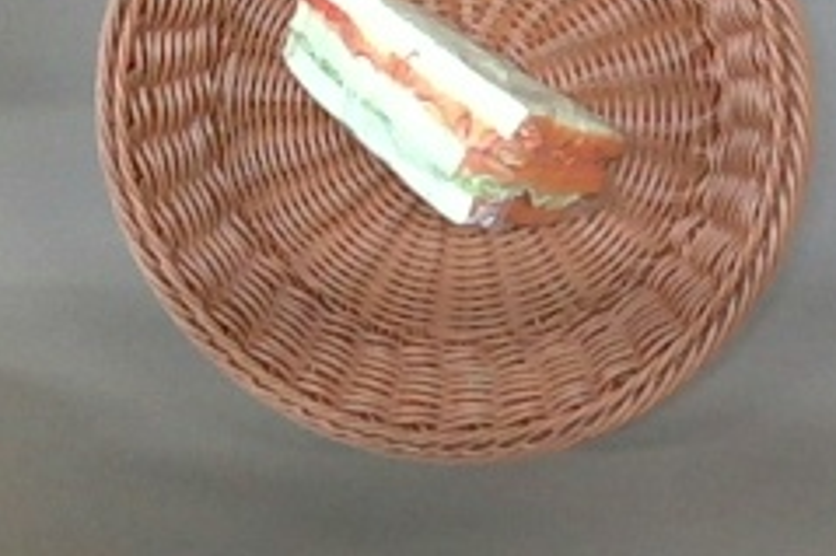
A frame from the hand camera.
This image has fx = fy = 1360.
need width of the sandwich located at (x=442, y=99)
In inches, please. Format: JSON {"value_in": 2.3}
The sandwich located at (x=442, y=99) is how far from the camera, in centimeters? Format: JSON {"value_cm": 49.8}
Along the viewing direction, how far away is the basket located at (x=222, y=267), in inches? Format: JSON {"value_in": 23.4}
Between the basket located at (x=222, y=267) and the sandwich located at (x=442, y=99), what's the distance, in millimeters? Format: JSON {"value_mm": 157}
